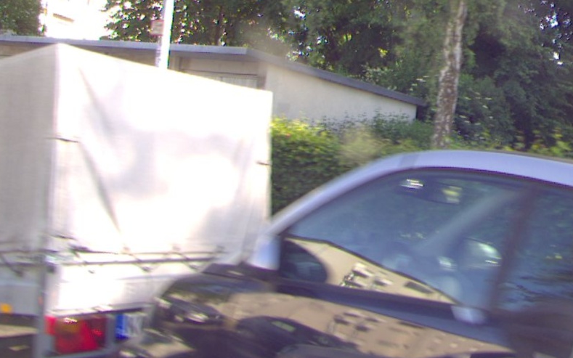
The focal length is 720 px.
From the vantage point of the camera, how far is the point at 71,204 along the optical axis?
3.31 meters

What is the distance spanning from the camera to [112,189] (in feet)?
11.3

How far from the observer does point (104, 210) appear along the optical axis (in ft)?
11.2

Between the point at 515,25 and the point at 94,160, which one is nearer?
the point at 94,160

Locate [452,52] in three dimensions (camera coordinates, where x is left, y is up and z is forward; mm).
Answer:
(-2915, 2160, 12379)

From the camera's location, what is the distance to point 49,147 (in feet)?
10.8

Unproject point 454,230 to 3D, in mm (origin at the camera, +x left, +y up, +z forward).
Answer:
(-818, -245, 3443)

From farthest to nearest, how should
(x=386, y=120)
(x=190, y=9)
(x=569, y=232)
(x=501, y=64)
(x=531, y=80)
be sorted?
(x=190, y=9) → (x=531, y=80) → (x=501, y=64) → (x=386, y=120) → (x=569, y=232)

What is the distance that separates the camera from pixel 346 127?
16770mm

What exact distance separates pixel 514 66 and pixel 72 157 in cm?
2275

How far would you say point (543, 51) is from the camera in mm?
23619

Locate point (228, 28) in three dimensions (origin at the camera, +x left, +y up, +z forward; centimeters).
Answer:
(262, 695, 3540)

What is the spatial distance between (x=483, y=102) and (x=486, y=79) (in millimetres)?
4593

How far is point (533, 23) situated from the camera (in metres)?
26.4

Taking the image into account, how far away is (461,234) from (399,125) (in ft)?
45.3

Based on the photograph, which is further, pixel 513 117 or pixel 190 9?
pixel 190 9

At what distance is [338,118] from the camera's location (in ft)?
57.4

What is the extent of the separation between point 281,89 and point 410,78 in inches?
252

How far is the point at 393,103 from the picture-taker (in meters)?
19.2

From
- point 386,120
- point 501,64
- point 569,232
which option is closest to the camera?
point 569,232

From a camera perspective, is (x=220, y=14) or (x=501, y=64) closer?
(x=501, y=64)

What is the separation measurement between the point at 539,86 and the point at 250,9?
14506 mm

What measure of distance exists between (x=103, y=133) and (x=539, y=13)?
2854 centimetres
